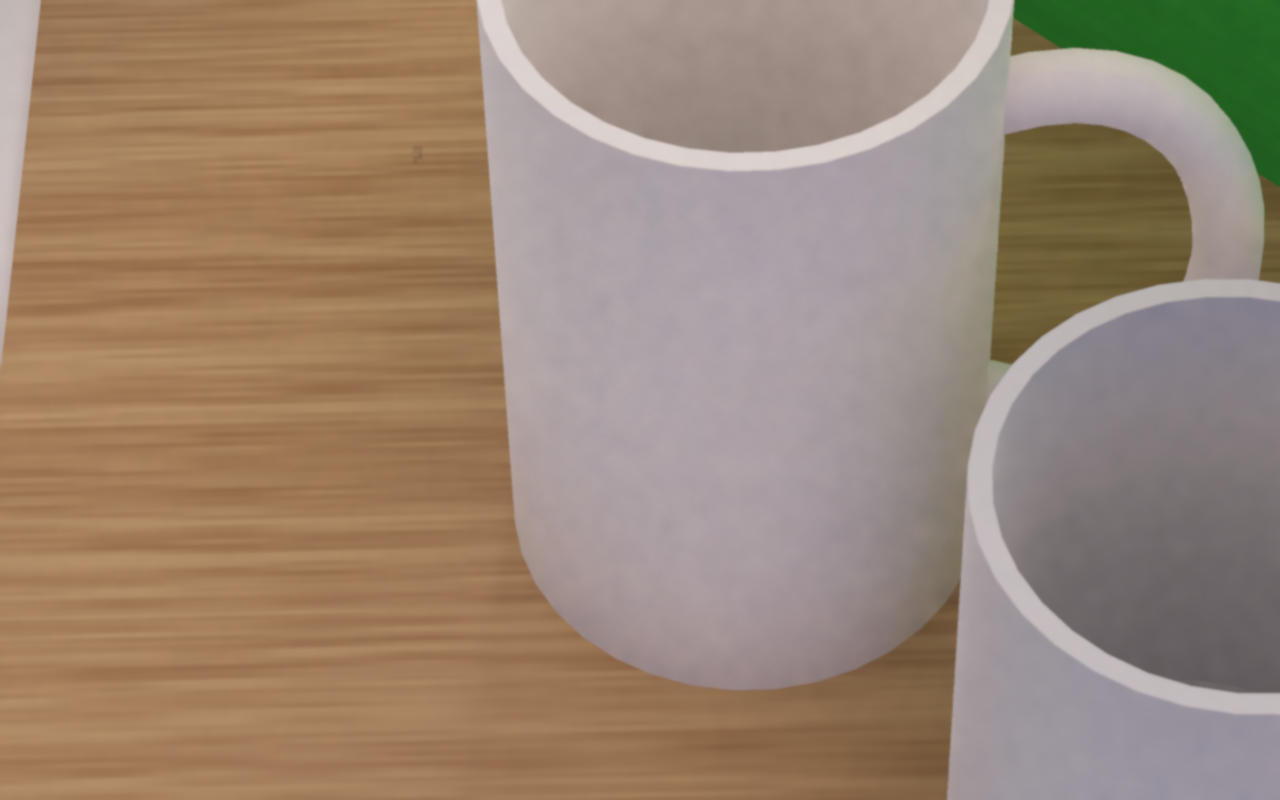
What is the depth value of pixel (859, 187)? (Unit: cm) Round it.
54 centimetres
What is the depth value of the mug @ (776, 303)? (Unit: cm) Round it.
55 centimetres
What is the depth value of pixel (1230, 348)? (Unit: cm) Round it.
55 centimetres
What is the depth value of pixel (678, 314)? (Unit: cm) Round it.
55 centimetres
